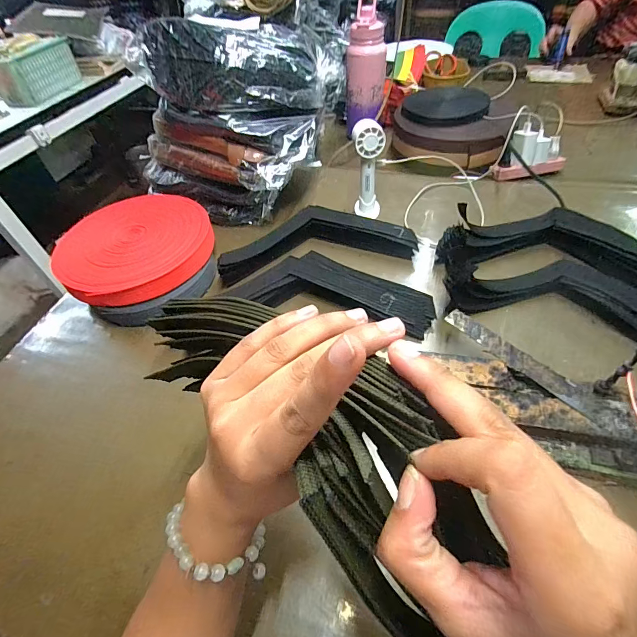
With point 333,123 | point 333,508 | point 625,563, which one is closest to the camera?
point 625,563

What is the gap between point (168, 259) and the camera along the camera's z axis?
0.56m

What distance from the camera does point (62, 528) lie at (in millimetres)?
394

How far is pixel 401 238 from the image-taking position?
2.015ft

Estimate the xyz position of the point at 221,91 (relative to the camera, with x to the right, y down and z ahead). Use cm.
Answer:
(-15.7, -36.6, 59.1)

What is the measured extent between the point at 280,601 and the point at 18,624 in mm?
249

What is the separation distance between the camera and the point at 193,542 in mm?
212

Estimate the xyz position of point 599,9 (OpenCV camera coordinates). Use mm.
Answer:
(991, -1090, 1292)

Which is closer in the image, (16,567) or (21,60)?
(16,567)

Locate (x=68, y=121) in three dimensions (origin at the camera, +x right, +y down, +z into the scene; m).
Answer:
(-0.863, -0.683, 1.269)

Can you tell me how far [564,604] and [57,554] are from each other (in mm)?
469

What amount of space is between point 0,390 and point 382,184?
0.77m

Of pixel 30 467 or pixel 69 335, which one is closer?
pixel 30 467

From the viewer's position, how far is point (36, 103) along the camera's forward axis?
3.961 feet

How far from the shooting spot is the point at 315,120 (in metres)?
0.64

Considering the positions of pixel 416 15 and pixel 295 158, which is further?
pixel 416 15

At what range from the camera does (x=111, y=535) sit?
38.8 centimetres

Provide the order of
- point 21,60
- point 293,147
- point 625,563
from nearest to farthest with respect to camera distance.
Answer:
point 625,563
point 293,147
point 21,60

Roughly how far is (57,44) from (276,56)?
116.1 centimetres

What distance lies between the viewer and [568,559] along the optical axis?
0.10 m

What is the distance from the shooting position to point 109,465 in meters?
0.44

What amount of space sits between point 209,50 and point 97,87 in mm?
1088

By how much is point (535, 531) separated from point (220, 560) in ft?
0.59
